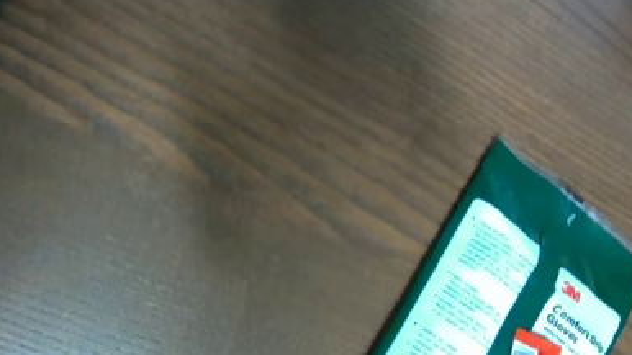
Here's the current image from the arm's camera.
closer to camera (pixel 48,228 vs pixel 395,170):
Pixel 48,228.
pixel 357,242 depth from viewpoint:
28.8 cm.
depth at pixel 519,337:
28.6 cm.
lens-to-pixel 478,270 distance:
28.9 cm.
